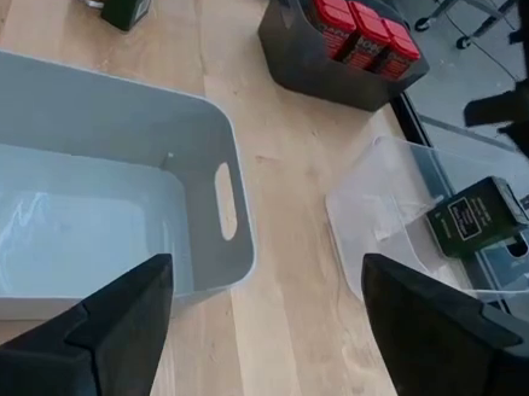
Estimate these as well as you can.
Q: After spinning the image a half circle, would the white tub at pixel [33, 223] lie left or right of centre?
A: Right.
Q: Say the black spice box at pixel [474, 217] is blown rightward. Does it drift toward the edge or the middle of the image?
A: The edge.
